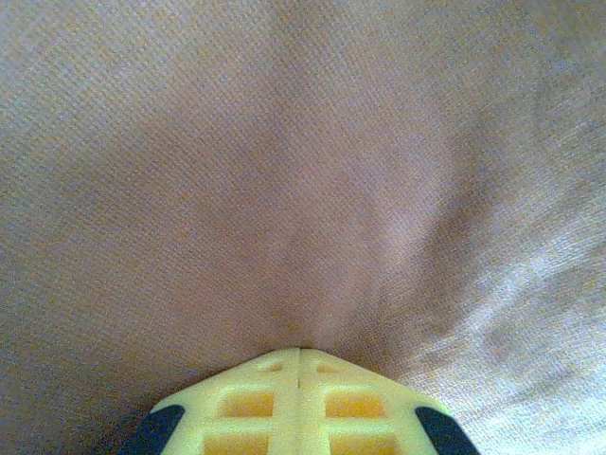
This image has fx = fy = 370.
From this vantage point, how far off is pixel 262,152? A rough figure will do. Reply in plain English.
8 centimeters.
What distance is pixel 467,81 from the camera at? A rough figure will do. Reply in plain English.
8 centimeters or so.
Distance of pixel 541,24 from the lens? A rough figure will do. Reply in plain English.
Estimated at 8 centimeters.
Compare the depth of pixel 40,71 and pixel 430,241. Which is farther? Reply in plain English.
Pixel 430,241 is the farther one.
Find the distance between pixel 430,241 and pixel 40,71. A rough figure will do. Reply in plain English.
About 9 centimeters.
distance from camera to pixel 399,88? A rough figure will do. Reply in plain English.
Around 8 centimeters.
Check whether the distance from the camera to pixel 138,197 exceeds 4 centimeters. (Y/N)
Y.
